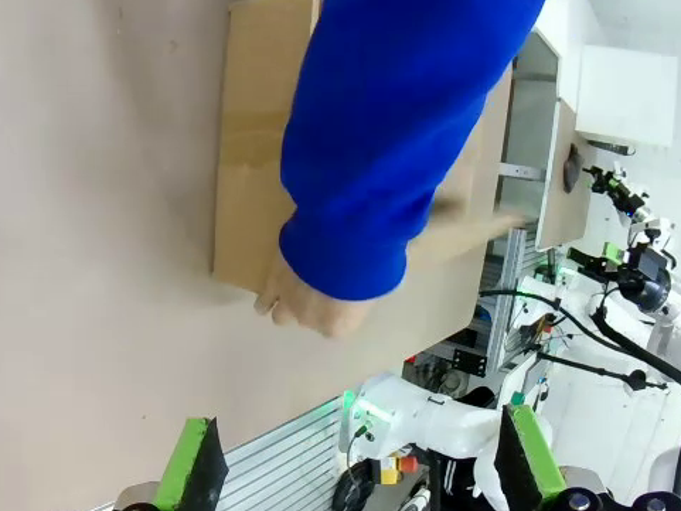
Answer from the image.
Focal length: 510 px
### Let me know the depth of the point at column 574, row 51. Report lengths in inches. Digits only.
74.5

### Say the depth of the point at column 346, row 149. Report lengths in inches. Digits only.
11.1

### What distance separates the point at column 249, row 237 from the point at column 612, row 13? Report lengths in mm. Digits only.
3057

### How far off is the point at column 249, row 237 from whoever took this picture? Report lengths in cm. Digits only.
42.9

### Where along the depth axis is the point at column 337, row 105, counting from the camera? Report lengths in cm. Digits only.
27.2

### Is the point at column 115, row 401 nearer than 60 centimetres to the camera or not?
yes

